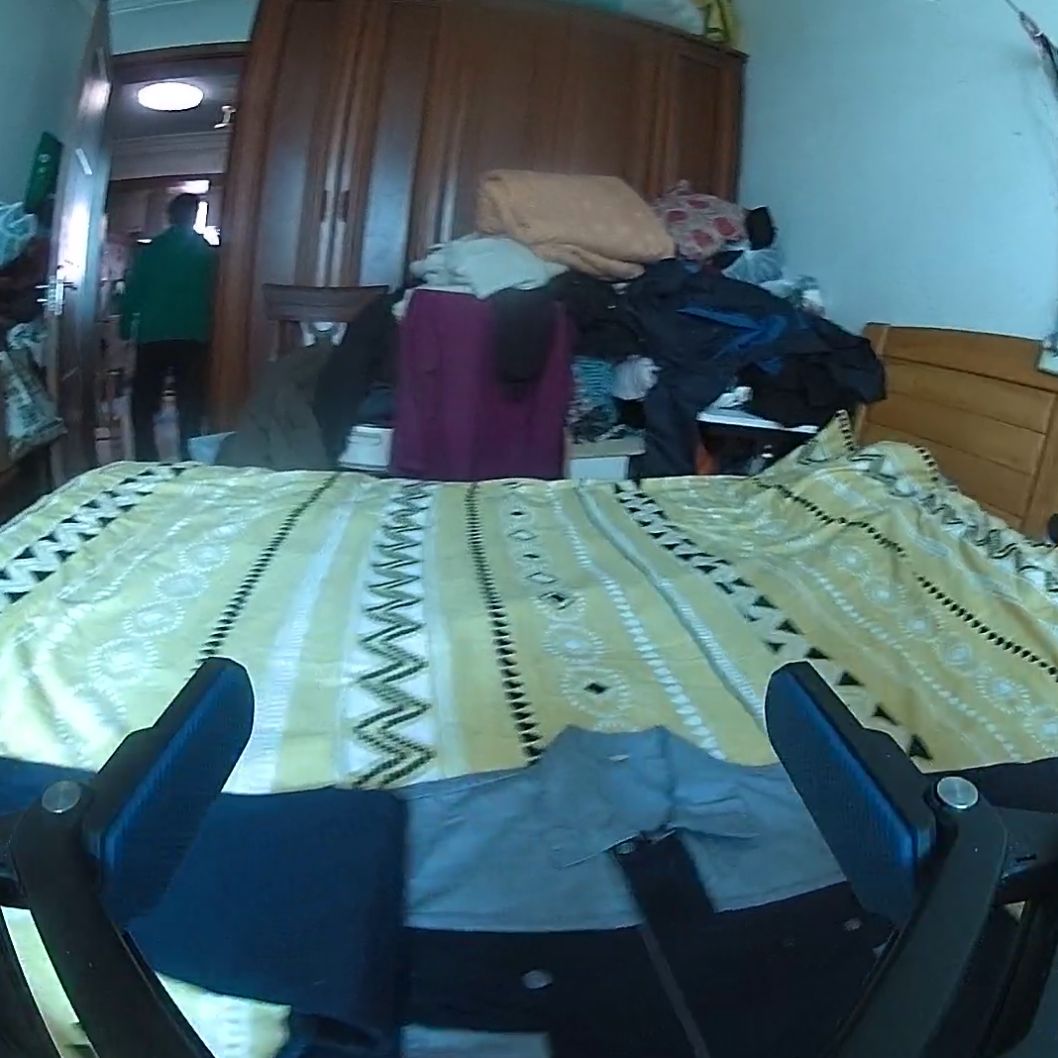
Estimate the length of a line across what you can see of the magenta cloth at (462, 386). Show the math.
True span ≈ 47.1 cm
Edge pixels: (396, 382), (570, 393)
Span in the image = √((570 - 396)² + (393 - 382)²) = 174 px
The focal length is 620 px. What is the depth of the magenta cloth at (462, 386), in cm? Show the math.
Depth = focal length × true span / span in the image = 620 × 47.1 / 174 = 167.8 cm
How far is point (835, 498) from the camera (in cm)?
116.3
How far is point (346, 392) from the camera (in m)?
1.644
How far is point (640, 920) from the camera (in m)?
0.332
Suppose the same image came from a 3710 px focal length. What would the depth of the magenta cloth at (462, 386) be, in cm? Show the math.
Depth = focal length × true span / span in the image = 3710 × 47.1 / 174 = 1004.3 cm
